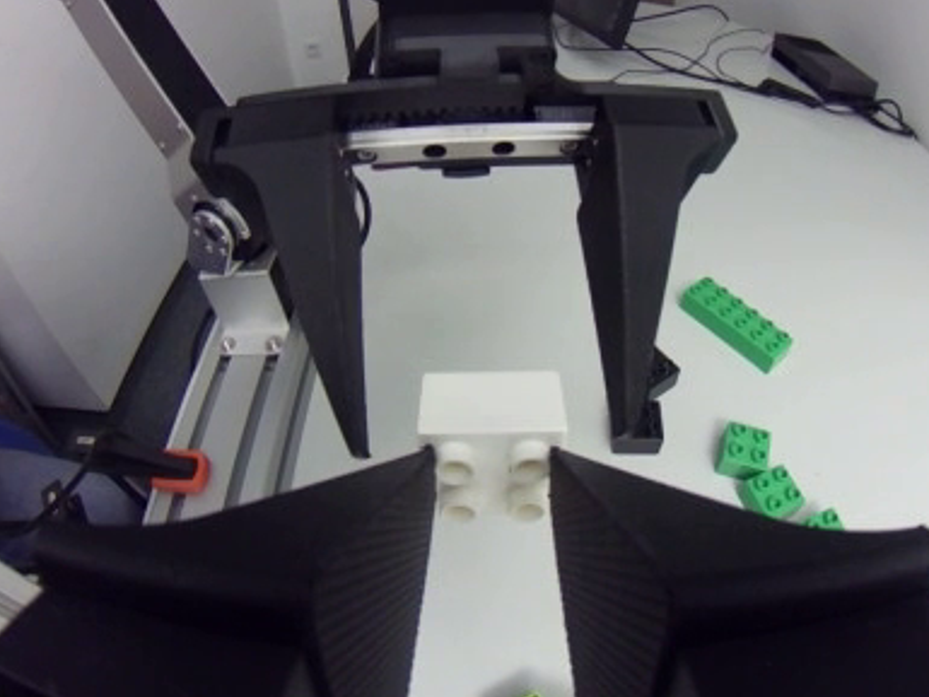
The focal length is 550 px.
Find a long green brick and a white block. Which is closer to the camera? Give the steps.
Long green brick: pixel (710, 302), depth ≈ 41.7 cm
White block: pixel (491, 411), depth ≈ 11.6 cm
Depths: 11.6 < 41.7
Closer: white block
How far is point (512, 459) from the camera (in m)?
0.113
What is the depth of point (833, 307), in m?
0.440
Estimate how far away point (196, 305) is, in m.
1.531
